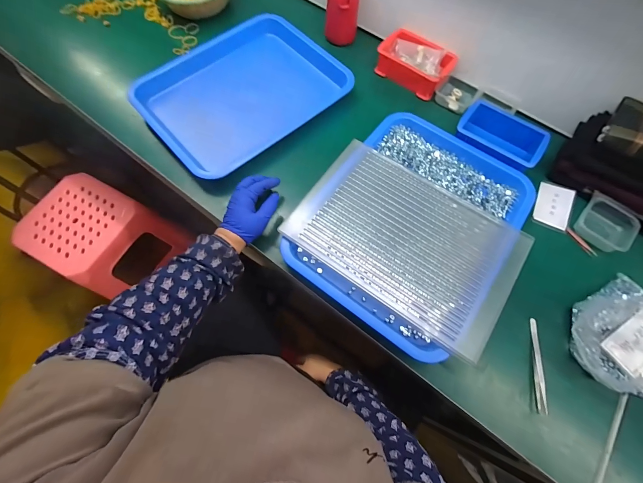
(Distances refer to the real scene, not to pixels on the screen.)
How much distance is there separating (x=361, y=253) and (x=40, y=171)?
1536mm

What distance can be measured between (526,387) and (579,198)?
0.351 m

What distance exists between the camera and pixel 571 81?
567mm

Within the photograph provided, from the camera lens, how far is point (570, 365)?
434 mm

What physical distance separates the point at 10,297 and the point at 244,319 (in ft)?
4.848

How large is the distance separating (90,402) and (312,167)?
492 mm

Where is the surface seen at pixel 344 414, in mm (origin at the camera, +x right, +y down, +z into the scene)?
(27, 201, 342)

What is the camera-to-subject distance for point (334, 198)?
19.40 inches

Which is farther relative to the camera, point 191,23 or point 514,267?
point 191,23

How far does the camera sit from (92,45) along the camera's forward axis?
948 millimetres

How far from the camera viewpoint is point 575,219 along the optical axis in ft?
1.705

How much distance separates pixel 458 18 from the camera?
0.650 metres

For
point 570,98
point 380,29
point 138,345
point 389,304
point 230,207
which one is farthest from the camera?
point 380,29

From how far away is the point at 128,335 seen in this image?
0.324 metres

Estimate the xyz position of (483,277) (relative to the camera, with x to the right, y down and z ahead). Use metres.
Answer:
(0.247, 0.055, 0.450)

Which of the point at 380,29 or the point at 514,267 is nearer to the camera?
the point at 514,267

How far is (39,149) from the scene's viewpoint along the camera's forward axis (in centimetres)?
123.4

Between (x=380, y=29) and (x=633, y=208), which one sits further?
(x=380, y=29)

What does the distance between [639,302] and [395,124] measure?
0.476m

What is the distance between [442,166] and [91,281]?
1000 millimetres

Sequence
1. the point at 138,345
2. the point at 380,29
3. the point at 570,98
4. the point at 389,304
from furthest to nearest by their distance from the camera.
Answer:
the point at 380,29 → the point at 570,98 → the point at 389,304 → the point at 138,345

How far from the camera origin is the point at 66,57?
0.923 m

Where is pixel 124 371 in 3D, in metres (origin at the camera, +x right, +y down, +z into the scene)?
(-0.196, 0.129, 0.293)
